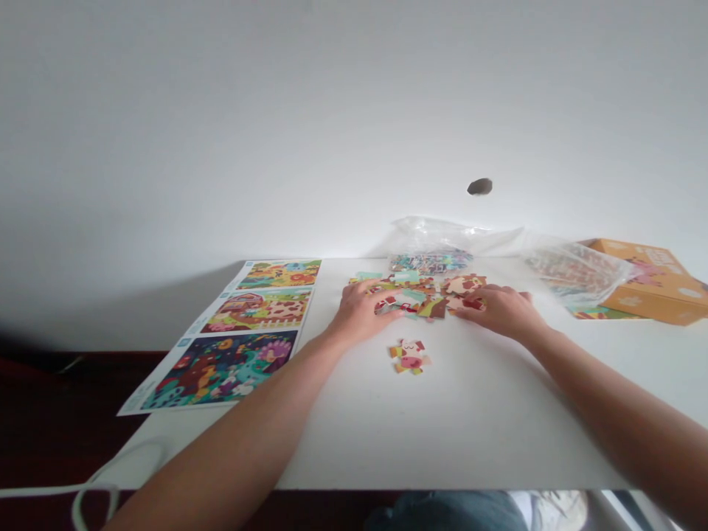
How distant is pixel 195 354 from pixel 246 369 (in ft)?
0.293

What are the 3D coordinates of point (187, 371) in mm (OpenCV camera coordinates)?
(-215, 185, 355)

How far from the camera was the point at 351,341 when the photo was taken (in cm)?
31.5

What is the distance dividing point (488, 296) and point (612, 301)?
225 mm

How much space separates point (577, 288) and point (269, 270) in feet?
1.959

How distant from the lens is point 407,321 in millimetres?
363

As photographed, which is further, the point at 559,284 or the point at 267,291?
the point at 267,291

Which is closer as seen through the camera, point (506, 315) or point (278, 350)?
point (506, 315)

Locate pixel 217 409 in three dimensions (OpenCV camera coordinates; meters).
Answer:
(-0.153, 0.219, 0.303)

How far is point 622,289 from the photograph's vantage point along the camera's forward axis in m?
0.287

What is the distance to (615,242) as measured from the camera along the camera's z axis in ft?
1.253

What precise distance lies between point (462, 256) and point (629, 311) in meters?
0.292

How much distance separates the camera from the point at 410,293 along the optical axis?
0.404 meters

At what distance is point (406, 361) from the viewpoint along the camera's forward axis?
0.307 meters

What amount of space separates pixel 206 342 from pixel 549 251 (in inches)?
23.42

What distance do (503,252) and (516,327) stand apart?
0.882 feet

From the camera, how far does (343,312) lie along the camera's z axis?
1.126ft

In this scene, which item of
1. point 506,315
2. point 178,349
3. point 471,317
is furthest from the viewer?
point 178,349

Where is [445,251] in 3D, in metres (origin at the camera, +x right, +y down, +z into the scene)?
(0.203, -0.041, 0.485)

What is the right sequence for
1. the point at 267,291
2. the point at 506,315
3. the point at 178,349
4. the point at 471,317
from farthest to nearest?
the point at 267,291 > the point at 178,349 > the point at 471,317 > the point at 506,315

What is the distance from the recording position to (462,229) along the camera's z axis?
0.444m

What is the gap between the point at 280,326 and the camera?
1.313 ft

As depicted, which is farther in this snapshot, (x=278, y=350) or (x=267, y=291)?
(x=267, y=291)
